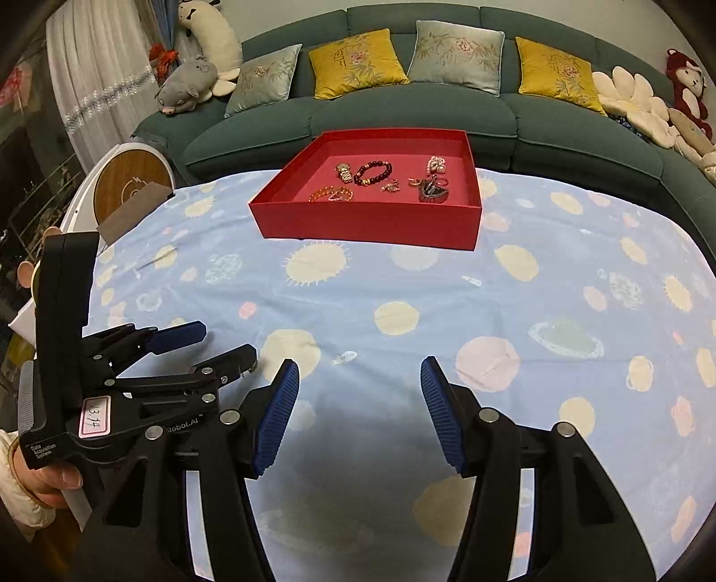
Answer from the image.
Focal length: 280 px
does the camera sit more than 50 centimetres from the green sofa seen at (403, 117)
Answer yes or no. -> yes
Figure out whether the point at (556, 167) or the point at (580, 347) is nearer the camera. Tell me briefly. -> That would be the point at (580, 347).
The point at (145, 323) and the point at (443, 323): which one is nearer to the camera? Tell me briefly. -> The point at (443, 323), I think.
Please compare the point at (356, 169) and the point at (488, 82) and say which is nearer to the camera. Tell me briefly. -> Looks like the point at (356, 169).
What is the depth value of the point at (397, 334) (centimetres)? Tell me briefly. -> It's 20.4 centimetres away.
